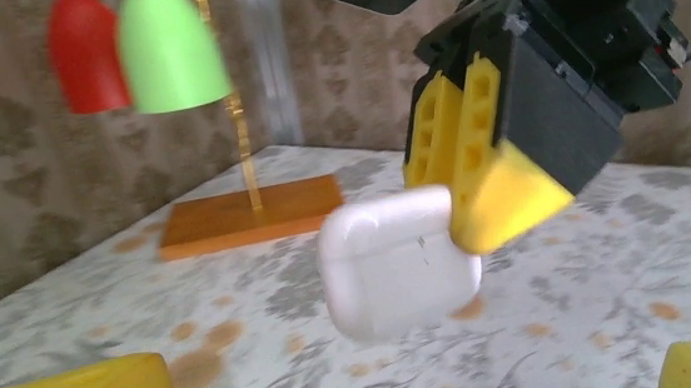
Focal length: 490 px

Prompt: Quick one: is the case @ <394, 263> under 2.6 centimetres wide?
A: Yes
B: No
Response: B

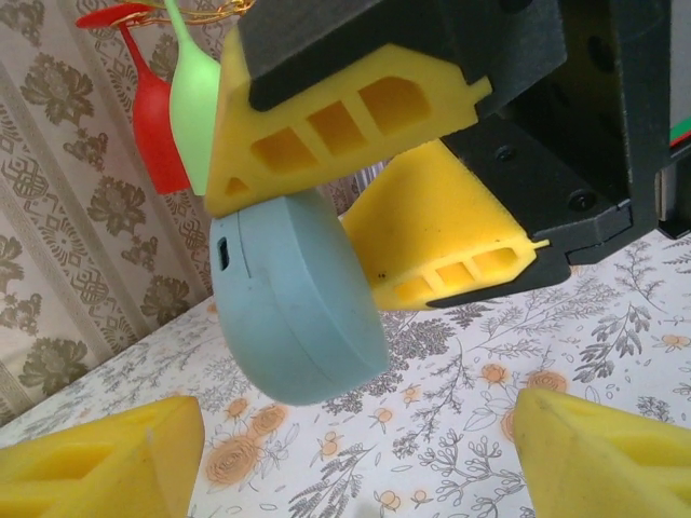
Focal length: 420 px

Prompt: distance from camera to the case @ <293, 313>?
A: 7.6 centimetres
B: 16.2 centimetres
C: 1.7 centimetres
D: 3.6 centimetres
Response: A

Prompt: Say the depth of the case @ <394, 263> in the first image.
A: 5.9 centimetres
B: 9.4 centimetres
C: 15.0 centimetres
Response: C

